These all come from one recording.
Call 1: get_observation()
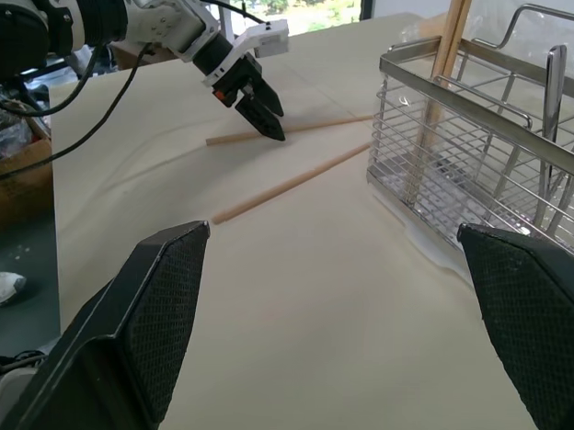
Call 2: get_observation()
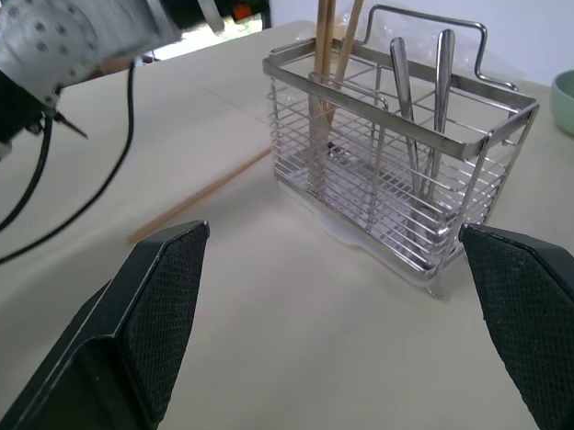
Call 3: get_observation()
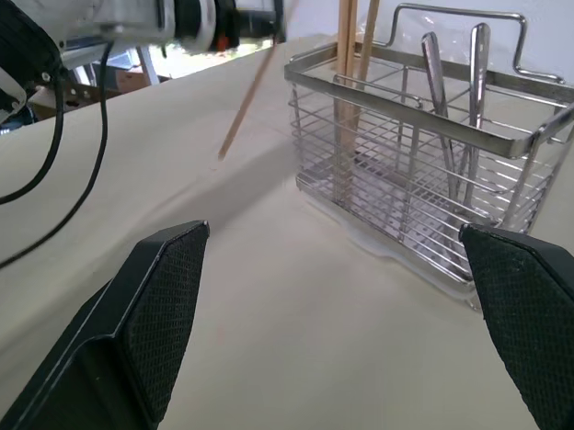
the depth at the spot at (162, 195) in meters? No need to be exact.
0.42 m, roughly.

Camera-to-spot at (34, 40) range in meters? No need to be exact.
0.24 m, roughly.

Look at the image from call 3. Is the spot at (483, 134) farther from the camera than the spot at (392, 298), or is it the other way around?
The more distant is the spot at (392, 298).

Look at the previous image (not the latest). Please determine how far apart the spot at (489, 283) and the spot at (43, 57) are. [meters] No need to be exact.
Estimated: 0.29 m.

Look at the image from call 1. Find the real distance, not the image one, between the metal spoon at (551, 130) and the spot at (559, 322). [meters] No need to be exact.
0.23 m

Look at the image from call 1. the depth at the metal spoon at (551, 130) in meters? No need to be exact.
It's 0.24 m away.

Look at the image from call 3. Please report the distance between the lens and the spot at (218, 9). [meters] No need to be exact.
Estimated at 0.33 m.

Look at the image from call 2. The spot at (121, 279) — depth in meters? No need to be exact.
0.07 m.

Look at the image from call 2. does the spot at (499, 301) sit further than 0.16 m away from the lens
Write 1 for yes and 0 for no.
0

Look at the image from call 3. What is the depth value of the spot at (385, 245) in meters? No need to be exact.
The camera is 0.32 m from the spot at (385, 245).

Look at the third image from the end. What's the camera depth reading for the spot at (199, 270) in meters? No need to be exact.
Close to 0.09 m.

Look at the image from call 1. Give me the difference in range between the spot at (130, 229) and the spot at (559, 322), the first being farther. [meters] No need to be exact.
That's about 0.30 m.

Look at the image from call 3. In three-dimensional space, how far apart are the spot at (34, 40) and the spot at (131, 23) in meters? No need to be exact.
Best guess: 0.07 m.

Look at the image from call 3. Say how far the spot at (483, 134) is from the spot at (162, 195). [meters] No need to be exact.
Looks like 0.33 m.

